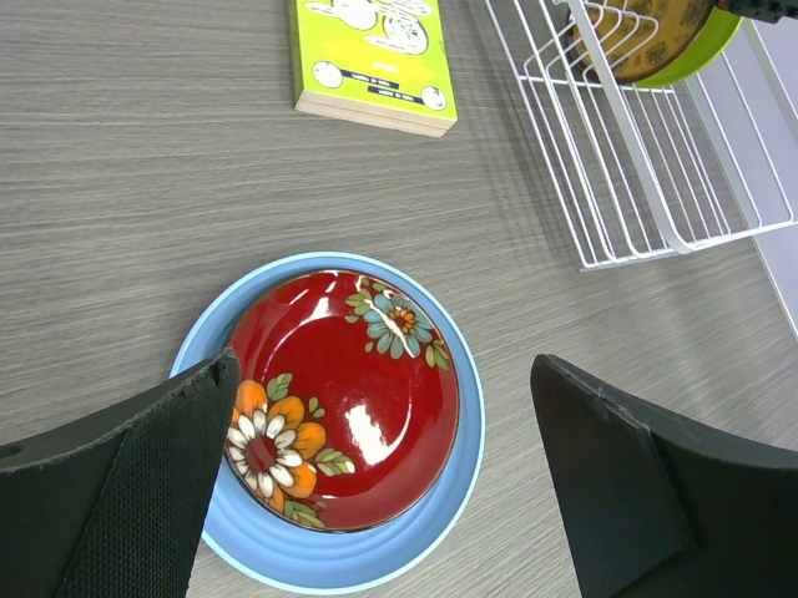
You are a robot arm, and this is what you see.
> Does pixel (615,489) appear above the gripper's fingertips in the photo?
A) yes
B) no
B
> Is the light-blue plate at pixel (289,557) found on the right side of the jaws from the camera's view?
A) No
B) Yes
A
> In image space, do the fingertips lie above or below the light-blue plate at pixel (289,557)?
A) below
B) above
B
